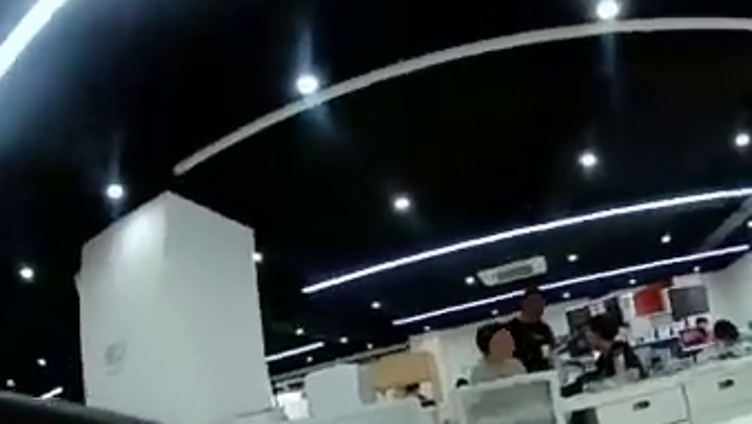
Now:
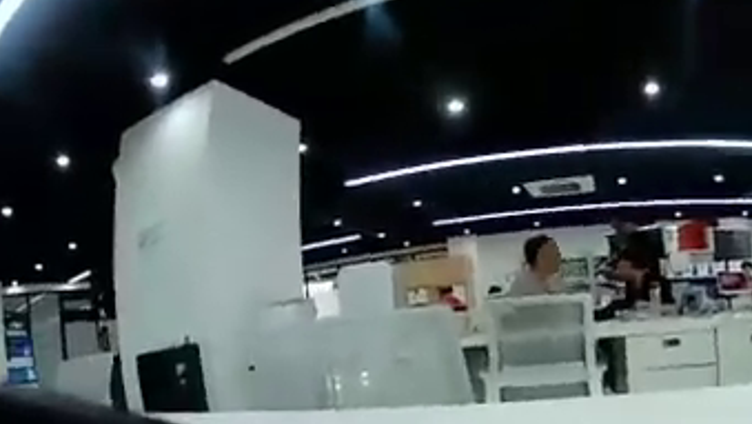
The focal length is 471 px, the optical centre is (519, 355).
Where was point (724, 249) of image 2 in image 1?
[681, 307]
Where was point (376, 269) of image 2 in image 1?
[341, 371]
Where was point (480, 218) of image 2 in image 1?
[439, 313]
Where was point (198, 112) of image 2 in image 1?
[154, 223]
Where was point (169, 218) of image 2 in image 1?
[134, 332]
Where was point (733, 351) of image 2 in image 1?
[703, 403]
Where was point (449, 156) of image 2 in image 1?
[402, 253]
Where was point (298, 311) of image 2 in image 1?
[269, 419]
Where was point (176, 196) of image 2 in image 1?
[139, 310]
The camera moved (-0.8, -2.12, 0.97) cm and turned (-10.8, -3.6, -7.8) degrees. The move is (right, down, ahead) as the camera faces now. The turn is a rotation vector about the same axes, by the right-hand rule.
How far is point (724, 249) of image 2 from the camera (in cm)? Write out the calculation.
In image 1: (681, 307)
Lens distortion: too large to triangulate
Depth ~ 456.3 cm
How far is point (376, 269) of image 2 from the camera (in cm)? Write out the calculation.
In image 1: (341, 371)
Lens distortion: too large to triangulate
Depth ~ 209.8 cm
